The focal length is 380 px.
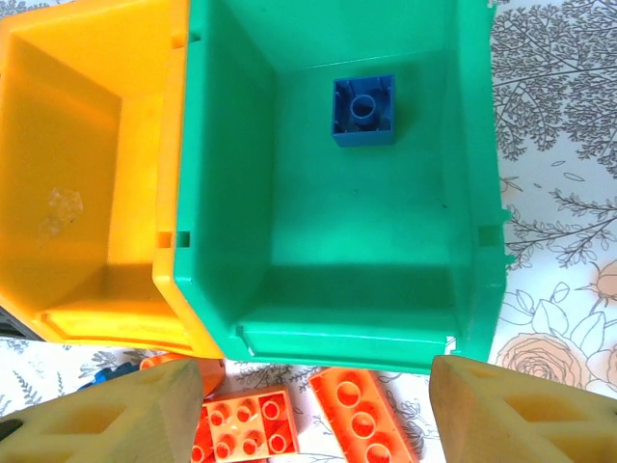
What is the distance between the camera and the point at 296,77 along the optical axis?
228 mm

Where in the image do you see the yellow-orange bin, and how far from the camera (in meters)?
(77,194), 0.234 meters

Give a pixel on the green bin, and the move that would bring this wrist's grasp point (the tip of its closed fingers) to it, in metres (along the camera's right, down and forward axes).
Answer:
[338, 251], offset (0.014, -0.025, 0.116)

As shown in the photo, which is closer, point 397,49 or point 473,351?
point 473,351

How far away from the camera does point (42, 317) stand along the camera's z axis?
208 mm

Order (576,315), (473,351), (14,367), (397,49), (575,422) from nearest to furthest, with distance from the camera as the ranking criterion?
(575,422)
(473,351)
(576,315)
(397,49)
(14,367)

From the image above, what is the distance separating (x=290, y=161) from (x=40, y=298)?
0.525 ft

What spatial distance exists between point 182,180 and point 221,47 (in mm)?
64

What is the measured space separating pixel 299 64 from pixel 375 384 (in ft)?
0.602

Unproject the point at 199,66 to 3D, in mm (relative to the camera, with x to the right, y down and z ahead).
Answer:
(-48, -70, 159)

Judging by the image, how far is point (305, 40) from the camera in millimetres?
203

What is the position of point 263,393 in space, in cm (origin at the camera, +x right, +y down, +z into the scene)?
(-2.5, 8.5, 19.7)

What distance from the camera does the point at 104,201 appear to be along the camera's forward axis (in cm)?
25.3

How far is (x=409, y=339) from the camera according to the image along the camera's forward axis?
15.5cm

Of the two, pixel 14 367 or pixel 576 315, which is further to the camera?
pixel 14 367

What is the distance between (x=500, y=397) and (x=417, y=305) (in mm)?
127

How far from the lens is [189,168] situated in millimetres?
154

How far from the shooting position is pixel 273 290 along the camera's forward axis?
215mm

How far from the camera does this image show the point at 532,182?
18.7 cm
